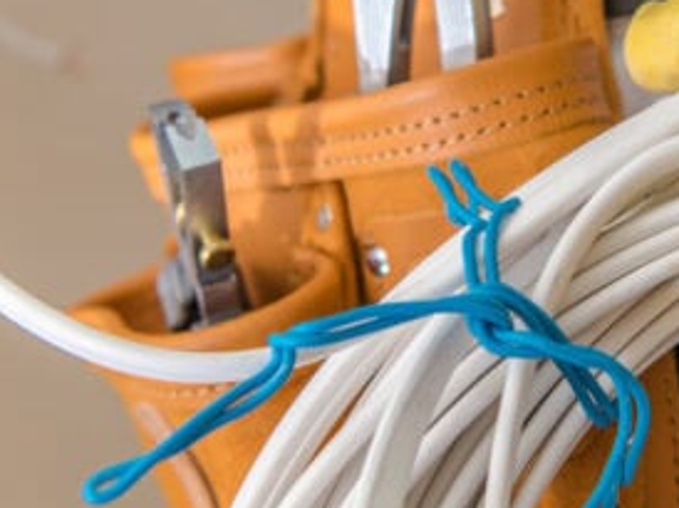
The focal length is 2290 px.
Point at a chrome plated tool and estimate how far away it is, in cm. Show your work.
Pixel: (194, 224)
Opposite edges: (177, 100), (206, 325)
Size in pixels = sqrt((206 - 177)^2 + (325 - 100)^2) = 227 px
Physical size: about 7.0 cm
Distance from the camera = focal length * physical size / size in pixels = 2290 * 7.0 / 227 = 70.6 cm
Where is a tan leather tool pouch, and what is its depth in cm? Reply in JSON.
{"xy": [382, 197], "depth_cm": 69.6}
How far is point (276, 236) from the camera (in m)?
0.73
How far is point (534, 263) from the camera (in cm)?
64.0
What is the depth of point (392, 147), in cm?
68.1
